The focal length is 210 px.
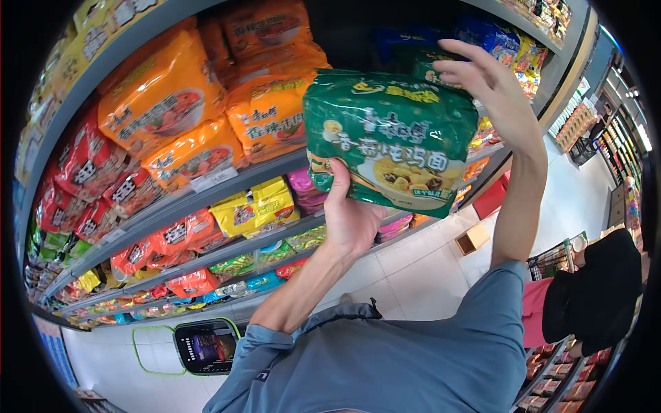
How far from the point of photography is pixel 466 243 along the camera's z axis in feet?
5.16

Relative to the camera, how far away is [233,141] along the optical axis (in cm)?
33.1

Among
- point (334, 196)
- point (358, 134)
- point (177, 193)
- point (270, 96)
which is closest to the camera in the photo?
point (358, 134)

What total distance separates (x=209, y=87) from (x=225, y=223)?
313mm

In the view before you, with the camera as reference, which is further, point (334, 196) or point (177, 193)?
point (177, 193)

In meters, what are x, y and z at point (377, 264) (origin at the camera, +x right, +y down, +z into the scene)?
(0.309, 0.457, 1.508)

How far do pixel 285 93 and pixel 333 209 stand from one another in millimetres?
210

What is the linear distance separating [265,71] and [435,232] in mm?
1662

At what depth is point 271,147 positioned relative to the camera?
377 mm

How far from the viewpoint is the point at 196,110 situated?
24.6 centimetres

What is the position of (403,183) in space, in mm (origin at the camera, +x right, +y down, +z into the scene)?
(76, -22, 230)

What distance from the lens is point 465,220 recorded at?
1670 mm

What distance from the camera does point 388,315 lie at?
1.37 metres

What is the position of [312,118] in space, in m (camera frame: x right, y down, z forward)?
(-0.026, -0.095, 0.224)

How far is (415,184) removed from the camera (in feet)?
0.73

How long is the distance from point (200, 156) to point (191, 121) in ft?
0.23

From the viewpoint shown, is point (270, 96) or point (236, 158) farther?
point (236, 158)

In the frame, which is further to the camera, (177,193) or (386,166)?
(177,193)

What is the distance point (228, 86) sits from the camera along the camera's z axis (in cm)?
32.1

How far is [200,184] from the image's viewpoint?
363 mm

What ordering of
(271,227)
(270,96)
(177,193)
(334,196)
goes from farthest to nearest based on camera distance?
1. (271,227)
2. (177,193)
3. (270,96)
4. (334,196)

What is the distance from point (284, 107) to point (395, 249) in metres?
1.44

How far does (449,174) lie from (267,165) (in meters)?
0.33
